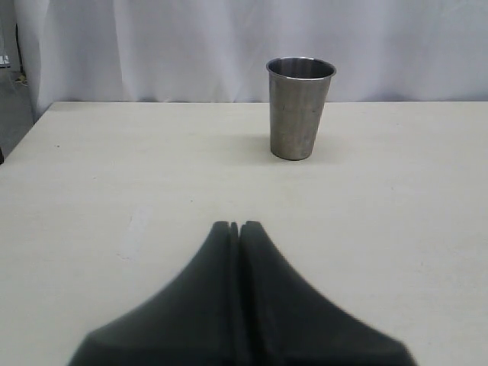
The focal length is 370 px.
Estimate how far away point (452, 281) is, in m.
0.339
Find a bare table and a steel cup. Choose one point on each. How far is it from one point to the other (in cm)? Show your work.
Bare table: pixel (397, 229), depth ≈ 39.7 cm
Steel cup: pixel (299, 107), depth ≈ 46.3 cm
Offset in the image plane ≈ 16.8 cm
Depth offset = 46.3 − 39.7 = 6.6 cm
Distance = √(offset in the image plane² + depth offset²) = √(16.8² + 6.6²) = 18.0 cm
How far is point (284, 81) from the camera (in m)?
0.445
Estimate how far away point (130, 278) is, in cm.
33.3
